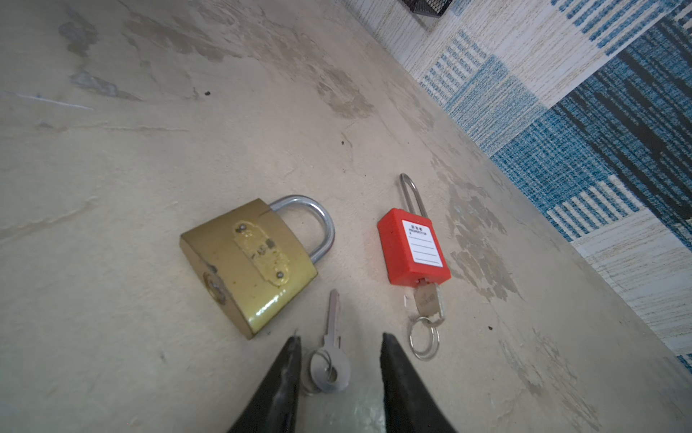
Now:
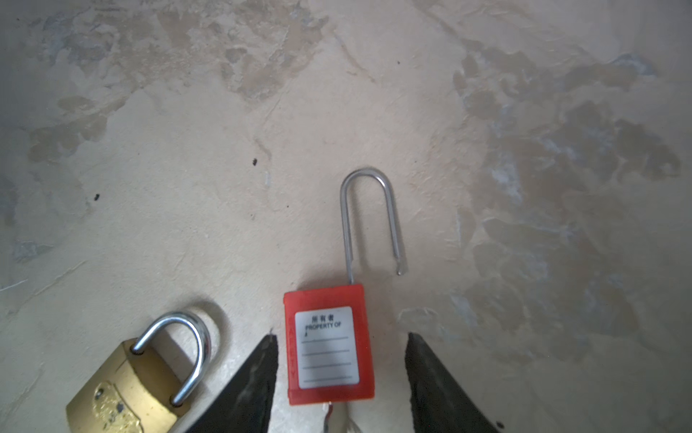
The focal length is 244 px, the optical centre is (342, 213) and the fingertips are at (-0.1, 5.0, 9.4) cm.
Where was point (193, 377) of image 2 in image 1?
[325, 246]
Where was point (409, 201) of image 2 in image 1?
[425, 202]
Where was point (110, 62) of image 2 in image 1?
[230, 30]
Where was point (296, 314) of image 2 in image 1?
[403, 221]
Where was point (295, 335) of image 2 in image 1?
[404, 231]
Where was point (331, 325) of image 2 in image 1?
[421, 233]
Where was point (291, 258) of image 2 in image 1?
[371, 204]
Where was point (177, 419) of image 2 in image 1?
[316, 274]
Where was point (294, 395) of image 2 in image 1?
[412, 264]
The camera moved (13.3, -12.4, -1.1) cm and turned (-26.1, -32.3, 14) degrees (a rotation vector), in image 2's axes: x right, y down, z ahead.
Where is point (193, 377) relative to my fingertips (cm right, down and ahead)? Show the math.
Same point in image 1: (325, 246)
Lens distortion: small
Corrected for the turn = (325, 246) rotated by (26.1, 32.3, -14) degrees = (472, 110)
Disparity in x = 472 - 193 = 279 px
Pixels from centre = 472 - 342 = 130 px
Depth = (focal length * move right - pixels from centre * move ahead) / disparity = (244 * 13.3 - 130 * (-1.1)) / 279 = (3245.2 - (-143)) / 279 = 3388.2 / 279 = 12.1 cm
Right of the camera ≈ -7.4 cm
Down from the camera ≈ 7.6 cm
From the fingertips = (right, down, depth) - fingertips = (-7.4, 7.6, 12.1) - (-0.1, 5.0, 9.4) = (-7.3, 2.6, 2.7) cm
Between the fingers? no
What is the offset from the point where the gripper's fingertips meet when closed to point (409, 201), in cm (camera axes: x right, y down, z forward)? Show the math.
Same point in image 1: (425, 202)
Lens distortion: small
Corrected for the turn = (425, 202) rotated by (26.1, 32.3, -14) degrees = (666, -35)
Disparity in x = 666 - 409 = 257 px
Pixels from centre = 666 - 342 = 324 px
Depth = (focal length * move right - pixels from centre * move ahead) / disparity = (244 * 13.3 - 324 * (-1.1)) / 257 = (3245.2 - (-356.4)) / 257 = 3601.6 / 257 = 14.0 cm
Right of the camera = (x - centre x) * depth / focal length = (409 - 342) * 14.0 / 244 = 3.8 cm
Down from the camera = (y - centre y) * depth / focal length = (201 - 213) * 14.0 / 244 = -0.7 cm
From the fingertips = (right, down, depth) - fingertips = (3.8, -0.7, 14.0) - (-0.1, 5.0, 9.4) = (3.9, -5.7, 4.6) cm
Between the fingers? no
